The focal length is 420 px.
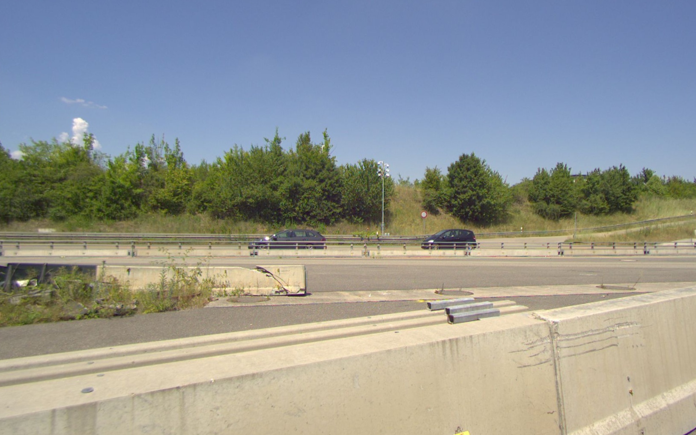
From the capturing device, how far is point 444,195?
190 ft

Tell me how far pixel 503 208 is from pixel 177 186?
44.7m

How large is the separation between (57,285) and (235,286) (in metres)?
2.85

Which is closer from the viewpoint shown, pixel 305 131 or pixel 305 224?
pixel 305 224

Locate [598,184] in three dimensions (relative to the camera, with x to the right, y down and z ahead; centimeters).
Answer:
(4031, -504, 6740)

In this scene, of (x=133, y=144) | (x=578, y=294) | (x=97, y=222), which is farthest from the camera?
(x=133, y=144)

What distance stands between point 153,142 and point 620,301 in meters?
49.1

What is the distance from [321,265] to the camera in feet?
47.6

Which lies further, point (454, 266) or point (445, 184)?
point (445, 184)

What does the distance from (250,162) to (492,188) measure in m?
36.5

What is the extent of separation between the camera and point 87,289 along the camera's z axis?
7010 millimetres

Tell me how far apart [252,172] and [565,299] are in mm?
39737

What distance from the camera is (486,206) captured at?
57.2 m

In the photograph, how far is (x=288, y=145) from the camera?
4915 centimetres

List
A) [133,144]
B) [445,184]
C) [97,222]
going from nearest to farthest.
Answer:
[97,222] < [133,144] < [445,184]

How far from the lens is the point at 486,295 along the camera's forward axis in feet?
25.6

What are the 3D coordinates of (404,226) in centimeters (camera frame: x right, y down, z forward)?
(610, 94, 4579)

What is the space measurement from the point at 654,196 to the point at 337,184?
6666 centimetres

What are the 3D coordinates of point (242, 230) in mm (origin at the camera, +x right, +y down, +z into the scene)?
(-10324, 1257, 41437)

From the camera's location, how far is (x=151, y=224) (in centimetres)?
4151

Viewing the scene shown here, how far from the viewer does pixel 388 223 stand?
4786 centimetres

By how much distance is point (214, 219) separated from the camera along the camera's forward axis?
142ft

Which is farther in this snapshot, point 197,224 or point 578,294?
point 197,224
